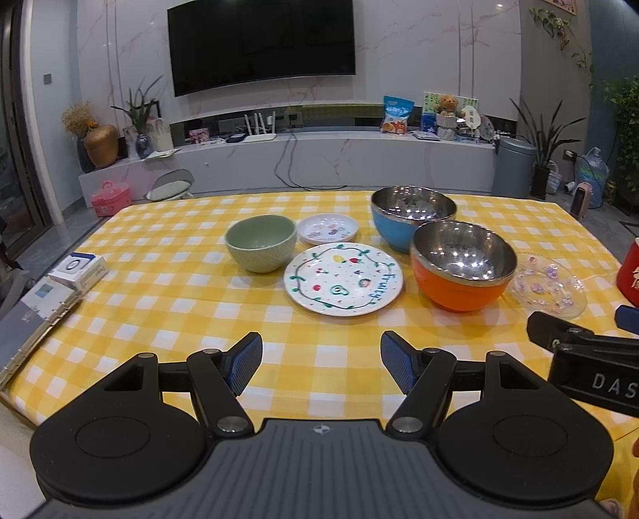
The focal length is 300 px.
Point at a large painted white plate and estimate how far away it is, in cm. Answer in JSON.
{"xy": [344, 278], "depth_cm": 36.2}
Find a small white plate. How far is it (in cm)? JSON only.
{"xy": [328, 229], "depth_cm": 46.9}
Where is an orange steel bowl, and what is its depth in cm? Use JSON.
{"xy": [463, 266], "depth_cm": 32.3}
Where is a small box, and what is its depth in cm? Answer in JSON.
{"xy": [78, 272], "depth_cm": 35.7}
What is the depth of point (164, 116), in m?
1.729
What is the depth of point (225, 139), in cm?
174.1
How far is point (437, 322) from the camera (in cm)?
30.0
